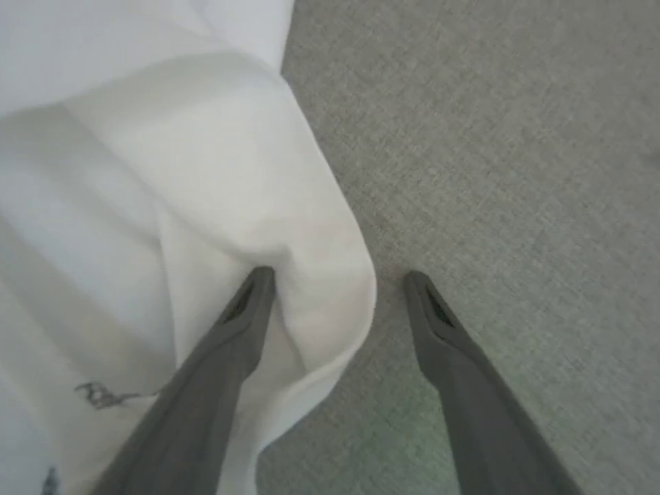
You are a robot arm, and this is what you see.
**What is the true 3D distance from the point at [403, 177] to the point at [399, 41], in mm? No need to be exact.**
Approx. 41 mm

**is the point at [577, 49] closer than 200 mm to the camera**
Yes

**Say the depth of the point at [399, 41]. Give it in mm. No need to be exact.**
Approx. 101 mm

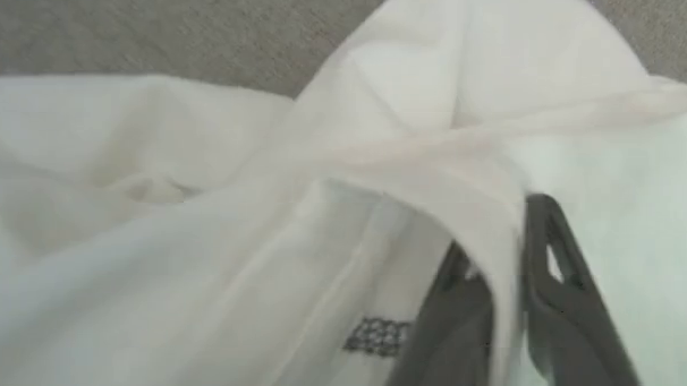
**What is the true 3D distance from the point at [163, 130] to the point at [180, 54], in mm? No need to be exact.**
Approx. 20 mm

**is the point at [622, 22] closer than 230 mm to the camera**
Yes

**Say the depth of the point at [140, 71]. Give it in mm. No need to be exact.**
Approx. 152 mm

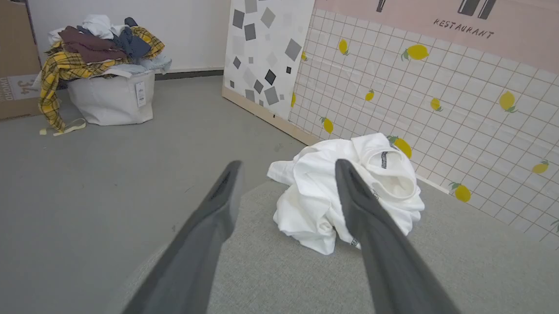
**What is the true 3D distance from the point at [510, 140] to the point at [88, 313], in mm? No need to be exact.**
Approx. 1235 mm

**is the point at [510, 140] closer than 2000 mm to the camera**
Yes

**Say the depth of the point at [67, 265]. Give it in mm. No need to be exact.**
Approx. 573 mm

